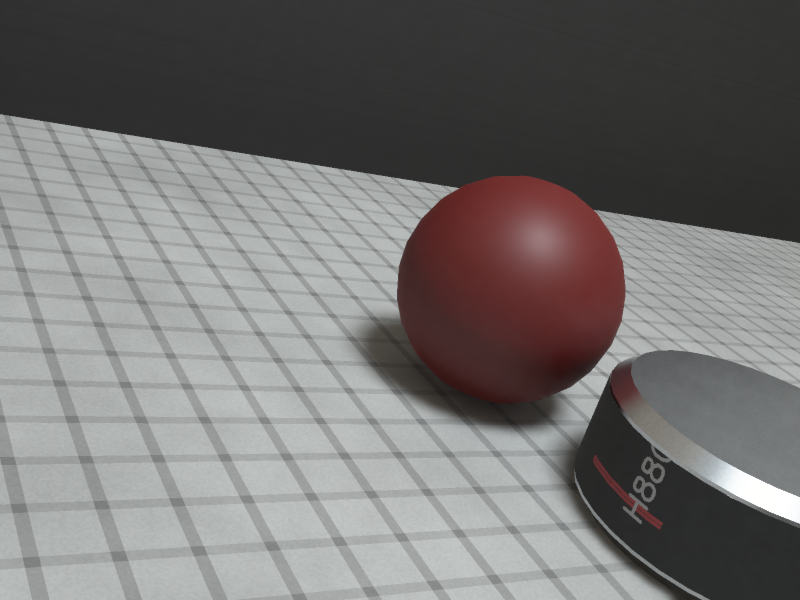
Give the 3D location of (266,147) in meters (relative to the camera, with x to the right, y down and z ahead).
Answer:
(-0.078, -0.089, 0.575)

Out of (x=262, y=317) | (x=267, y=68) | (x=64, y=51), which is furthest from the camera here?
(x=267, y=68)

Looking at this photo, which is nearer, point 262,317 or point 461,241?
point 461,241

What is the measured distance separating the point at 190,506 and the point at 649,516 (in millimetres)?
105

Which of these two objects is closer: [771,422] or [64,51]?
[771,422]

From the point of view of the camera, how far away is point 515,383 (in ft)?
0.88

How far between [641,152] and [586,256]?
47.4cm

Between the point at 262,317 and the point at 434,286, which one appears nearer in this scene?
the point at 434,286

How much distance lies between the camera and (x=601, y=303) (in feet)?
0.87

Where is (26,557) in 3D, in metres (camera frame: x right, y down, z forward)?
(-0.067, 0.046, 0.177)

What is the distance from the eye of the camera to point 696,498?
0.723 feet

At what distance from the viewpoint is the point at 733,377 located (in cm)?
27.4

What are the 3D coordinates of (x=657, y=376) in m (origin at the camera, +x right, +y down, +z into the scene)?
(0.067, 0.020, 0.256)

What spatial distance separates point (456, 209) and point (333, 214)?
15.4cm

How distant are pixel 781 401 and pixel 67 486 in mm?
185

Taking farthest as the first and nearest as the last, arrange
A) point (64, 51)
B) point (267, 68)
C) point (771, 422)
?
point (267, 68), point (64, 51), point (771, 422)

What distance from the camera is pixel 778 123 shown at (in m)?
0.76

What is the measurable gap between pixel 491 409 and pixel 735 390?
0.226ft

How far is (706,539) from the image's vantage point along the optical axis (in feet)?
0.72

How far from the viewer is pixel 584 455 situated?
25.6cm

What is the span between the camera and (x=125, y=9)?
50.4 centimetres

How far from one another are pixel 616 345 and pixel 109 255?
0.19m

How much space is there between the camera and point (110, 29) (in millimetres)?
505
